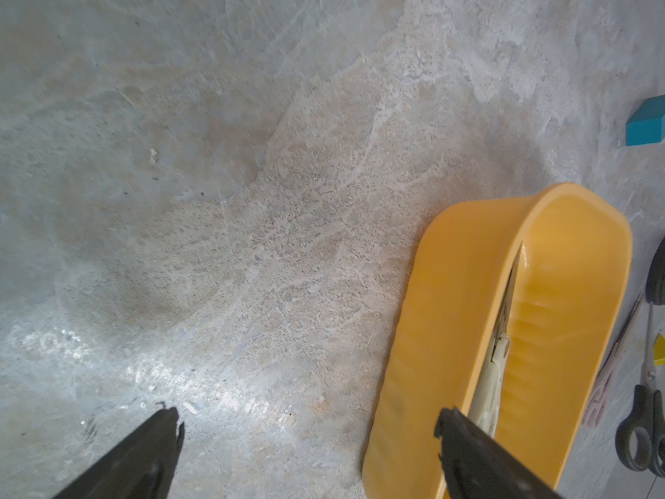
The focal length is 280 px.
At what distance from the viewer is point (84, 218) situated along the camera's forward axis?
0.320 feet

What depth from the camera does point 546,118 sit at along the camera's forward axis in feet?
0.787

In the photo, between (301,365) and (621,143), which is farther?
(621,143)

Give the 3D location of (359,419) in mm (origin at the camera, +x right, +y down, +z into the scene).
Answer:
(18, 109, 190)

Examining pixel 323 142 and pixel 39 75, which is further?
pixel 323 142

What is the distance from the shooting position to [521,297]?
9.93 inches

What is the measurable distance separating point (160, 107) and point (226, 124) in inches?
0.98

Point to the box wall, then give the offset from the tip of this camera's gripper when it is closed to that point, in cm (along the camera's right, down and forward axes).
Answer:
[439, 324], offset (6.5, -1.4, 6.3)

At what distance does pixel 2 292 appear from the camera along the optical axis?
8.9 cm

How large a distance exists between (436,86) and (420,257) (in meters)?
0.096

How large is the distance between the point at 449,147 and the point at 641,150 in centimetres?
31.5

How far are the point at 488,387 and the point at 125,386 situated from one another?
0.766 feet

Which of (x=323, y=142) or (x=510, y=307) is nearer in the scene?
(x=323, y=142)

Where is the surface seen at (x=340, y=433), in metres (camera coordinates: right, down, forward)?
(0.005, 0.115, 0.183)

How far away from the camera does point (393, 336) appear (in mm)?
192

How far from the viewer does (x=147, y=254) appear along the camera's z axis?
0.361 feet

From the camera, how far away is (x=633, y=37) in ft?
0.944

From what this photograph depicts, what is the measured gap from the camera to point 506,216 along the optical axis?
0.470ft
